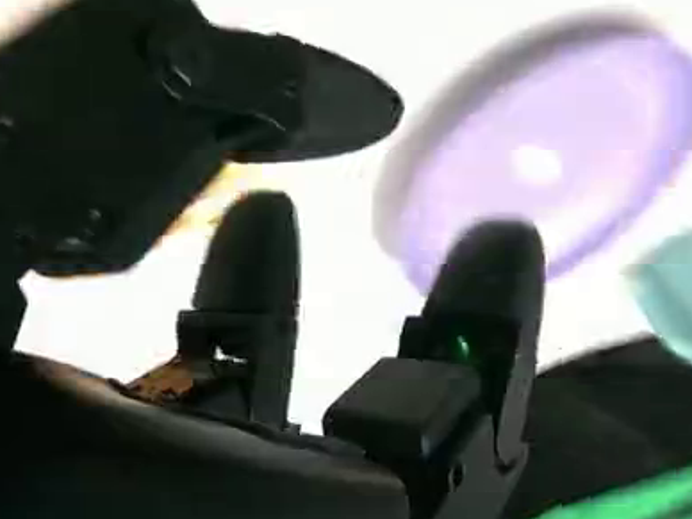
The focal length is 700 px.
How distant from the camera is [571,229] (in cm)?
44.0

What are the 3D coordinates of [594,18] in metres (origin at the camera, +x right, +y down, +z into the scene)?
(0.116, -0.113, 0.327)

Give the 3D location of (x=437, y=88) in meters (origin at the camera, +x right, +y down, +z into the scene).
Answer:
(0.042, -0.077, 0.322)

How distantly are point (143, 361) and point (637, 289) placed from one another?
0.386 meters

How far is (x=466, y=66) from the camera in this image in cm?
32.0

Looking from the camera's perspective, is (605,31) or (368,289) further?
(368,289)

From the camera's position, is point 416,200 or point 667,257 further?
point 667,257

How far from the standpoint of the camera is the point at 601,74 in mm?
343

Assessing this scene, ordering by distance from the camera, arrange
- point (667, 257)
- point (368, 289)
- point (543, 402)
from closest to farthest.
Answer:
point (368, 289) < point (667, 257) < point (543, 402)

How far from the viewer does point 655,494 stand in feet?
2.777

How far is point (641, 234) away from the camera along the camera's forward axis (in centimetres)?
50.8

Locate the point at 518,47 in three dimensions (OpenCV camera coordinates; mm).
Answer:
(79, -97, 322)

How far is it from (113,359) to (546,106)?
0.844ft

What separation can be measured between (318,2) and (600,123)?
18.3 centimetres

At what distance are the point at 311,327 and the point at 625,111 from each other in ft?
0.715

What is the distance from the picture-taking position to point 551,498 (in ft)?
2.513

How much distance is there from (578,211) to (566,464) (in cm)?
46.3

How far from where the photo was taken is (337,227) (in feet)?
1.209

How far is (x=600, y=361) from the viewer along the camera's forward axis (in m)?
0.891

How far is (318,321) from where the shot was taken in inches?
16.80

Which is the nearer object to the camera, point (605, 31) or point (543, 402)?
point (605, 31)

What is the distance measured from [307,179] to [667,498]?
2.637ft

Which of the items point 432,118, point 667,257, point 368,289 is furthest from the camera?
point 667,257
